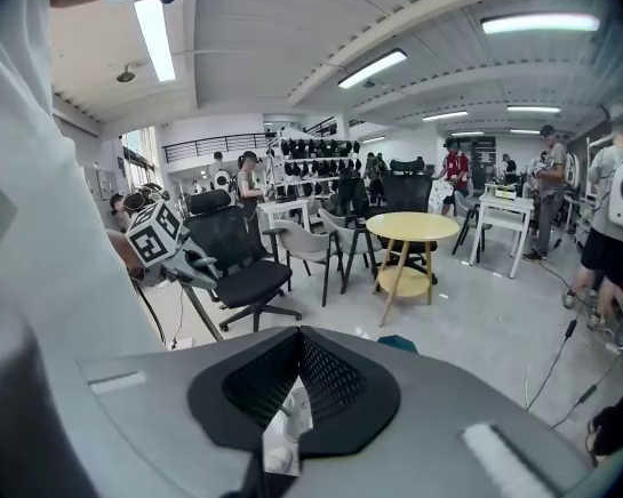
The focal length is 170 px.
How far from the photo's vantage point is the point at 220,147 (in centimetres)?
627.6

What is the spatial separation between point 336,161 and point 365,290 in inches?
113.39

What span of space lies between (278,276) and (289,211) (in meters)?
2.035

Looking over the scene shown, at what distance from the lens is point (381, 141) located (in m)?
5.271

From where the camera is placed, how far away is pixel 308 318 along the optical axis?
1.356 metres

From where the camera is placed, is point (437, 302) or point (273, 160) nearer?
point (437, 302)

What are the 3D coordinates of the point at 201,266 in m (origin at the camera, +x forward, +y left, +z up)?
(0.314, 0.222, -0.038)

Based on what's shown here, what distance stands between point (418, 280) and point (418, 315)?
0.290 metres

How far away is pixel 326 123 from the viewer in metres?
6.501

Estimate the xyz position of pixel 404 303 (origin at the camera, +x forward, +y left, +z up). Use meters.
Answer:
(1.353, -0.783, -0.461)

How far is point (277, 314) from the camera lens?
1.422m

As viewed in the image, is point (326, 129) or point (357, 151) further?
point (326, 129)

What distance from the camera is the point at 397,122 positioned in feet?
14.004

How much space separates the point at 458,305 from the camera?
1182mm

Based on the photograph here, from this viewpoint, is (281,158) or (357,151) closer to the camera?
(281,158)

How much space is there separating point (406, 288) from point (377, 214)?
5.728 feet

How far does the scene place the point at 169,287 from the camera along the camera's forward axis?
1.951 m

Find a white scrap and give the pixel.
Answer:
[281,430]
